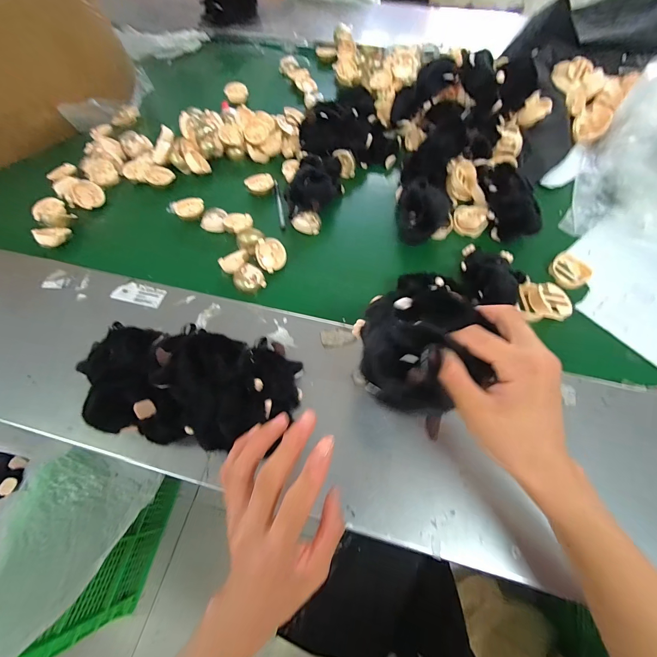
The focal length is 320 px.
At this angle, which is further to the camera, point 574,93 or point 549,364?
point 574,93

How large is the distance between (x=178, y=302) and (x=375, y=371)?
34.2cm

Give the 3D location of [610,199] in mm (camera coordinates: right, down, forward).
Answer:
(500, -229, 559)

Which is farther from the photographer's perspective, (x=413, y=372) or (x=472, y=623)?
(x=472, y=623)

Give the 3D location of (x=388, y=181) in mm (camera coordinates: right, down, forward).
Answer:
(121, -296, 635)

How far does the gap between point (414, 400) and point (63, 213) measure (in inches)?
27.17

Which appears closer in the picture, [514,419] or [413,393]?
[514,419]

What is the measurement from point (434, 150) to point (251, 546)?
0.62 m

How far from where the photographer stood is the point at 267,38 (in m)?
0.86

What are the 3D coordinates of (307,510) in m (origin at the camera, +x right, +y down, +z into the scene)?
(-0.014, 0.121, 0.210)

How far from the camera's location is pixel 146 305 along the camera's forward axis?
47.0 cm

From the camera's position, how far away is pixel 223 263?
0.51m

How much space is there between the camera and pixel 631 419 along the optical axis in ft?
1.27

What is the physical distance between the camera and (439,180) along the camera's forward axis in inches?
21.79

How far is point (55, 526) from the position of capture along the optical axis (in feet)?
1.63

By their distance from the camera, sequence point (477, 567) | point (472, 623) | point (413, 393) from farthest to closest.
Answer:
point (472, 623) → point (477, 567) → point (413, 393)

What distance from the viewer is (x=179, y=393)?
35.3cm

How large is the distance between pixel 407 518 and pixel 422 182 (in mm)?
494

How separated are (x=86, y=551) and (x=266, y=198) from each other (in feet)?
2.15

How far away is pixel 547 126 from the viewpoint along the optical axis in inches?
24.69

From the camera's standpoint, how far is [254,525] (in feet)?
0.72

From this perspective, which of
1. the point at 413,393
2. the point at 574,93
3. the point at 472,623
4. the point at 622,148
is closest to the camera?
the point at 413,393

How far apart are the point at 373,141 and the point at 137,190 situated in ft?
1.54
